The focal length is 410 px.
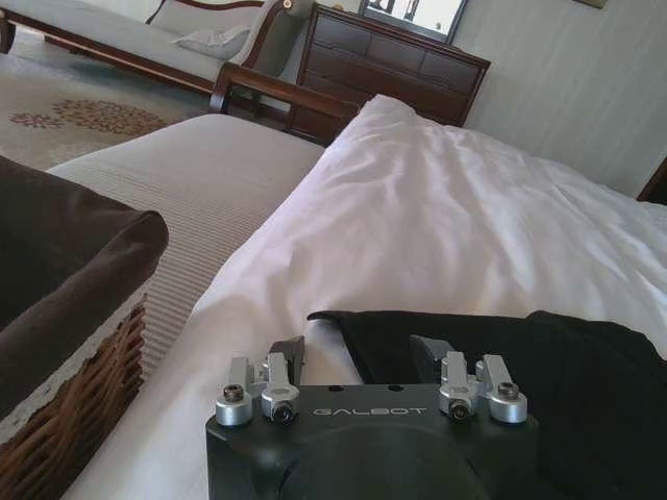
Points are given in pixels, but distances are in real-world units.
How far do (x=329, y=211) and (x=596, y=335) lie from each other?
0.888 feet

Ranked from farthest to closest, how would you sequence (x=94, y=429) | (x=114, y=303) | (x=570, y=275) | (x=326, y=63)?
(x=326, y=63)
(x=570, y=275)
(x=94, y=429)
(x=114, y=303)

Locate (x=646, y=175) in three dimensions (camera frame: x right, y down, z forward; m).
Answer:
(2.350, -0.609, 3.082)

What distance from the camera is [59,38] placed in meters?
2.53

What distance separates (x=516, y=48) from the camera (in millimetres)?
2858

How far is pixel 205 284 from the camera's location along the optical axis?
56.2 centimetres

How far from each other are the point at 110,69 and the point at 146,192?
3011 millimetres

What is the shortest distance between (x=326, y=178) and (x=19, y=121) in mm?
2047

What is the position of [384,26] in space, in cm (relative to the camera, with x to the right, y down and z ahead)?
(30.0, -140.9, 251.0)

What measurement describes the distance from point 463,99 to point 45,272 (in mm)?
2759

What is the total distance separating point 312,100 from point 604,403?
1272 millimetres

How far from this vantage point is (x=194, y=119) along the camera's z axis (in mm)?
1199

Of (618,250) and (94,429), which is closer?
(94,429)

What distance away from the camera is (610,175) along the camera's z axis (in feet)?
10.25

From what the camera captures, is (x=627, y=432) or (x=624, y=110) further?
(x=624, y=110)

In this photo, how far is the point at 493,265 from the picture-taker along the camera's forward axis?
17.28 inches

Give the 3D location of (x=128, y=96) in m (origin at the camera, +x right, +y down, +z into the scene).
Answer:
(-1.353, -1.049, 2.682)

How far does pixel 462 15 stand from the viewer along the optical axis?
2787mm

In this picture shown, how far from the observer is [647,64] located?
9.122 feet

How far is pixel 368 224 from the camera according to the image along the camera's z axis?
388 mm

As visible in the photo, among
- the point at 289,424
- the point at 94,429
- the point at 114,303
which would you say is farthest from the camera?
the point at 94,429

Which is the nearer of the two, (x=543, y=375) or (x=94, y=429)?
(x=94, y=429)

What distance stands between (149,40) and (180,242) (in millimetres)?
2443
